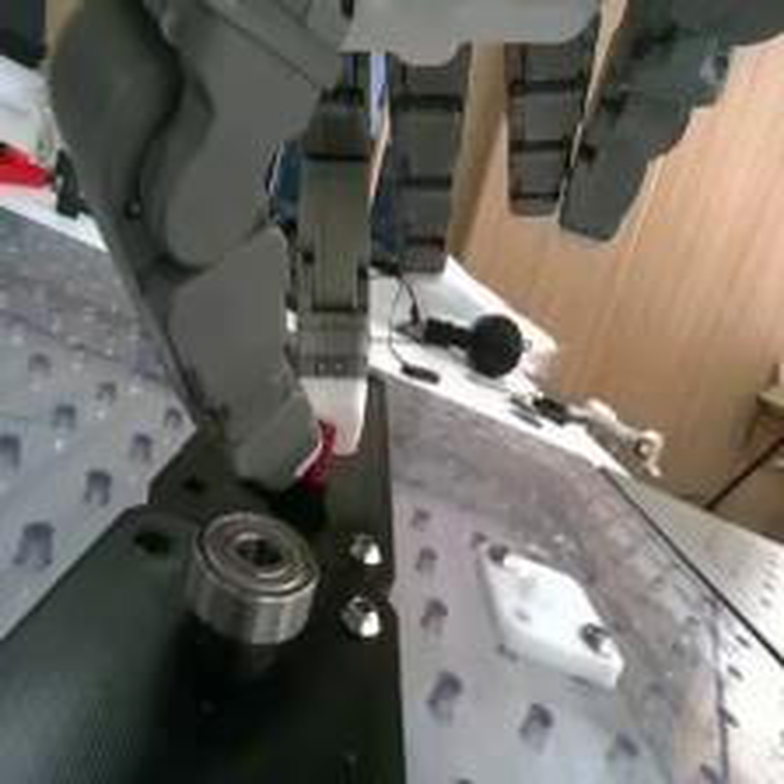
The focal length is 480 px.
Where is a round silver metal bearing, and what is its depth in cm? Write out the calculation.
Position in the image: (253, 575)
Edge pixels: (189, 566), (312, 591)
Span in pixels = √((312 - 189)² + (591 - 566)²) = 126 px
True span ≈ 2.2 cm
Distance = focal length · true span / span in pixels = 480 · 2.2 / 126 = 8.4 cm
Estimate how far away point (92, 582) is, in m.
0.090
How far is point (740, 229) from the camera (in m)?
2.616
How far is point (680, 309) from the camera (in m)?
2.654
